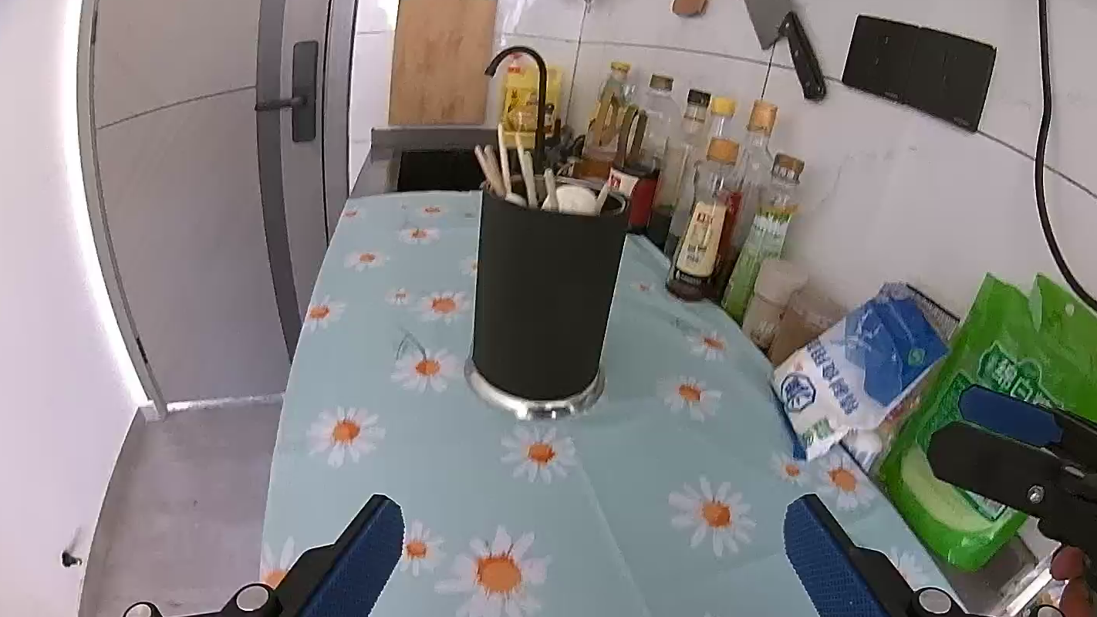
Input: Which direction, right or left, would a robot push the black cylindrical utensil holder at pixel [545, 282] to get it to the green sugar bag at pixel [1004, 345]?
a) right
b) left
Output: a
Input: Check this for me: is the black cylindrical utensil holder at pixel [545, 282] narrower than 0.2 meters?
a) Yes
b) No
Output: a
